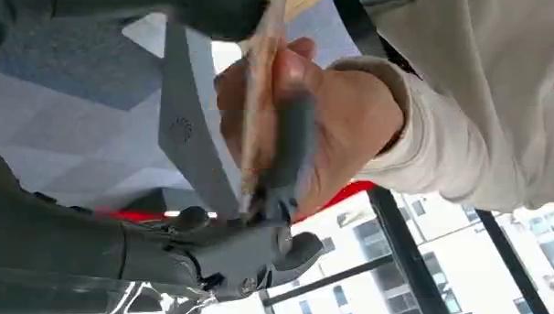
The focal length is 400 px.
Prompt: Estimate the distance between the camera and the surface at 63,58. [centimeters] A rough figure will do. Reply in plain English.
Response: It's roughly 147 centimeters from the lens.

Prompt: Need to know if the surface at 373,312 is further from the camera than the surface at 89,37.
Response: Yes.

Prompt: Along the viewing direction, how far away is the surface at 522,291, in centimeters? A rough figure will do. Reply in plain English.
Response: Approximately 285 centimeters.

Prompt: Estimate the camera's range to the surface at 420,254. [centimeters] A rough figure will do. Reply in plain English.
Response: Estimated at 319 centimeters.

Prompt: How much farther than the surface at 186,92 is the surface at 130,155 from the camera, in centimeters? A rough figure will do. Reply in plain English.
Response: About 107 centimeters.

Prompt: Tell me the distance between the surface at 186,92 and the surface at 89,37. [centimeters] A rough figure will do. Reply in plain English.
Response: Straight line: 49 centimeters.

